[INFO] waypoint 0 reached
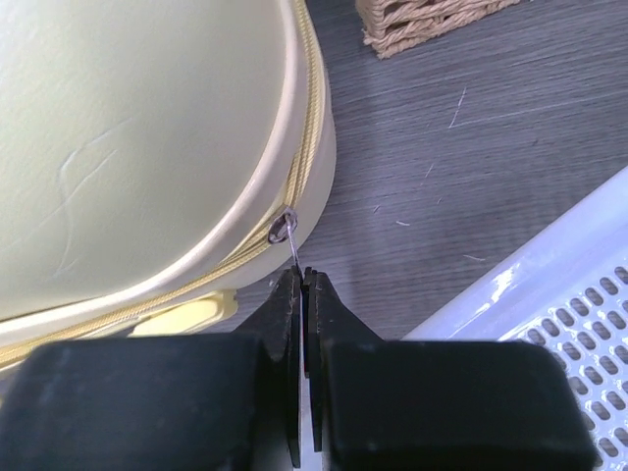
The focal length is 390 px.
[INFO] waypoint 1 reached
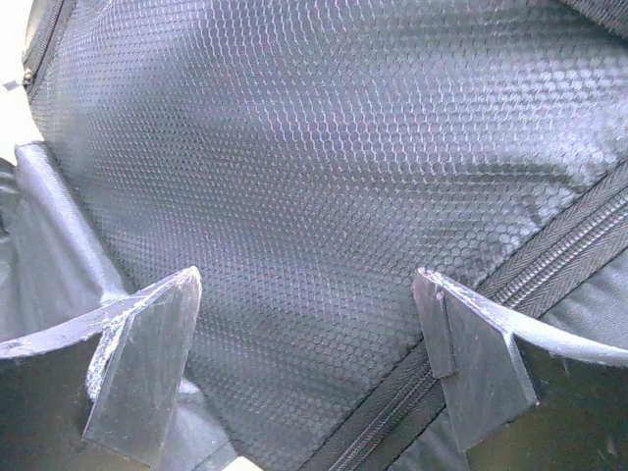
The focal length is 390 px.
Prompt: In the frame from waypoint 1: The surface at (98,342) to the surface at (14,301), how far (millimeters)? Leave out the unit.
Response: 264

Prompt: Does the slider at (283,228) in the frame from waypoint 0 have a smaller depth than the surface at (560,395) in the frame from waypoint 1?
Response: No.

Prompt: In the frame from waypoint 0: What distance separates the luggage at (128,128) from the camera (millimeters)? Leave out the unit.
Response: 91

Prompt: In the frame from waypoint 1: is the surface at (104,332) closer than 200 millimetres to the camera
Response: Yes.

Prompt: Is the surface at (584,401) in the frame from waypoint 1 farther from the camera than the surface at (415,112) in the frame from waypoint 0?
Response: No.

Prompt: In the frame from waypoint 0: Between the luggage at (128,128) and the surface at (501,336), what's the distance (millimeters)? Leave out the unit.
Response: 209

